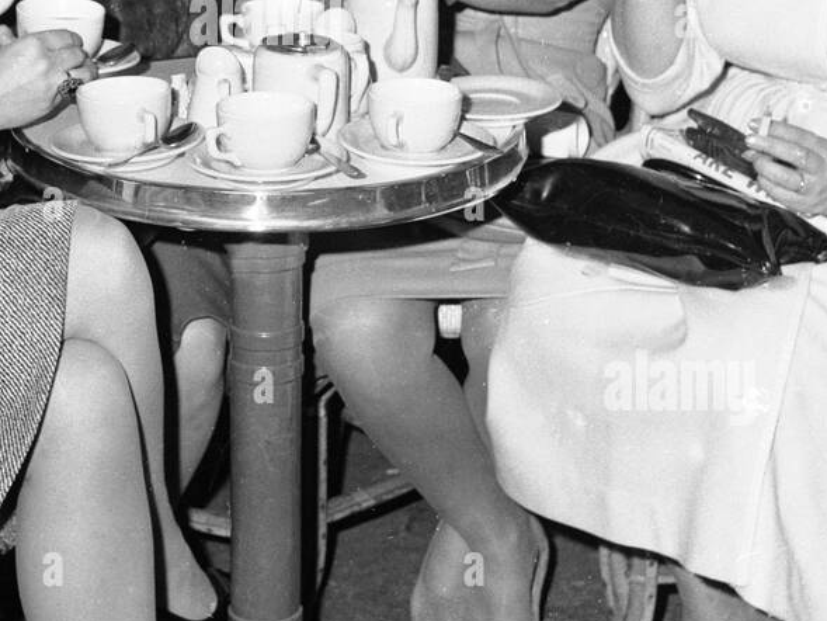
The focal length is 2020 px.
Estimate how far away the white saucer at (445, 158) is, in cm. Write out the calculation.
Edge pixels: (341, 131), (481, 156)
Actual size ≈ 16.9 cm
Apparent size = √((481 - 341)² + (156 - 131)²) = 142 px
Depth = focal length · actual size / apparent size = 2020 · 16.9 / 142 = 240.4 cm
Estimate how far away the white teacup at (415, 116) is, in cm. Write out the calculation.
Edge pixels: (367, 115), (463, 115)
Actual size ≈ 11.3 cm
Apparent size = 463 - 367 = 96 px
Depth = focal length · actual size / apparent size = 2020 · 11.3 / 96 = 237.8 cm
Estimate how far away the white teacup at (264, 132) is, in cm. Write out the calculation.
Edge pixels: (215, 132), (313, 132)
Actual size ≈ 11.1 cm
Apparent size = 313 - 215 = 98 px
Depth = focal length · actual size / apparent size = 2020 · 11.1 / 98 = 228.8 cm
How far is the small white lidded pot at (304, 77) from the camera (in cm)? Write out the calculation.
Edge pixels: (316, 34), (316, 139)
Actual size ≈ 12.6 cm
Apparent size = 139 - 34 = 105 px
Depth = focal length · actual size / apparent size = 2020 · 12.6 / 105 = 242.4 cm
